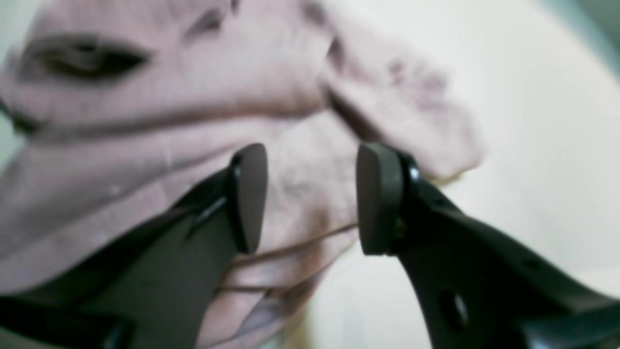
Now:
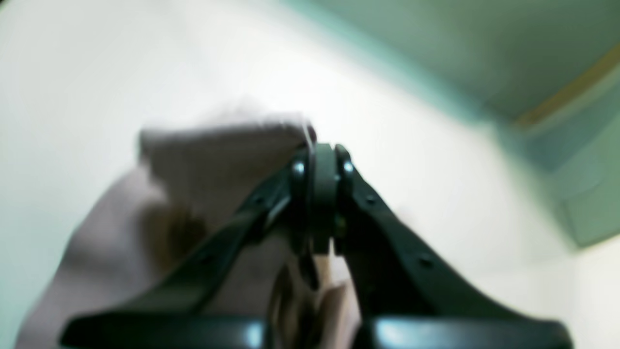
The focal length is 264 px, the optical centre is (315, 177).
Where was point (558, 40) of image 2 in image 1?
out of view
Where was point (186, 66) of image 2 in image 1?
out of view
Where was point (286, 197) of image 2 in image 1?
on the gripper
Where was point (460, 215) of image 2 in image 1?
out of view
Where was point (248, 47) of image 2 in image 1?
out of view
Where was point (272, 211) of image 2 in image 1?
on the gripper
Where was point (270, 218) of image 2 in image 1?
on the gripper
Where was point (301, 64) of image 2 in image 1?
out of view
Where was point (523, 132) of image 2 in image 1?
out of view
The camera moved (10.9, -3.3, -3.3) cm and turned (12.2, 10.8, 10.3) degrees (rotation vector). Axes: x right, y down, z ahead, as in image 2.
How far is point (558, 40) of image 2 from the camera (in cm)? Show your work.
Match in image 1: out of view, so can't triangulate
Depth ≈ 49.2 cm
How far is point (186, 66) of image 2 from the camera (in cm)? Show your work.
Match in image 1: out of view, so can't triangulate
Depth ≈ 35.3 cm
